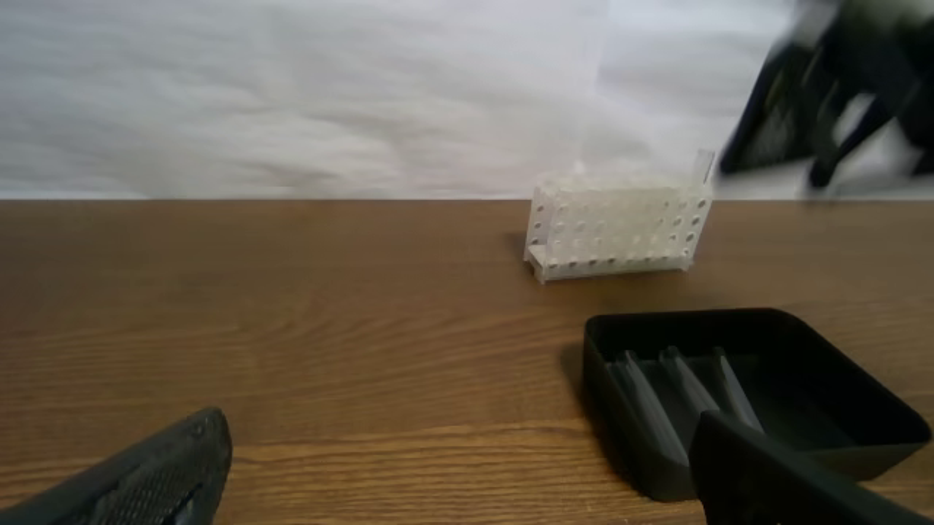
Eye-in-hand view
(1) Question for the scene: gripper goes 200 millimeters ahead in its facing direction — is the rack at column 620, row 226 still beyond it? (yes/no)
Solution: Yes
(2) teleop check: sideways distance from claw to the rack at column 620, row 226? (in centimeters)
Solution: right: 15
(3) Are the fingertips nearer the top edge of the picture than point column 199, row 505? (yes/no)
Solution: Yes
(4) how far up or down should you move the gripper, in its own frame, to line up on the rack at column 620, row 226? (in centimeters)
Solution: down: 10
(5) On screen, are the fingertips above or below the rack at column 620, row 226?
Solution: Below
